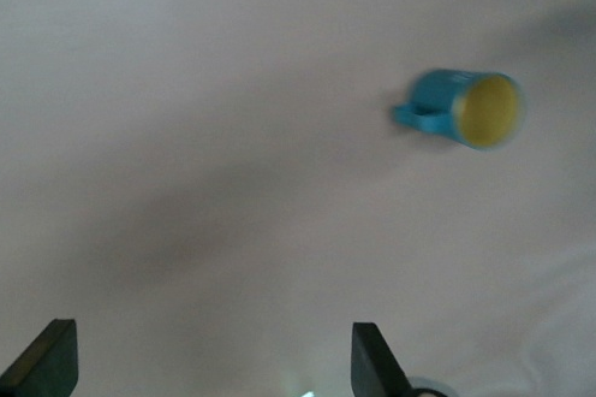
[request] Identify whether the cup at (x=457, y=107) is left or right of the gripper in the image.
[reply] right
[request] In the picture from the camera on the wrist, what's the up/down difference between the cup at (x=457, y=107) and the gripper's direction line? Give it in cm. Use signs: + is up.
[reply] 8.2
[request] Compute the distance along the gripper's forward axis from the finger tips to the cup at (x=457, y=107). Give it in cm.
[reply] 30.3
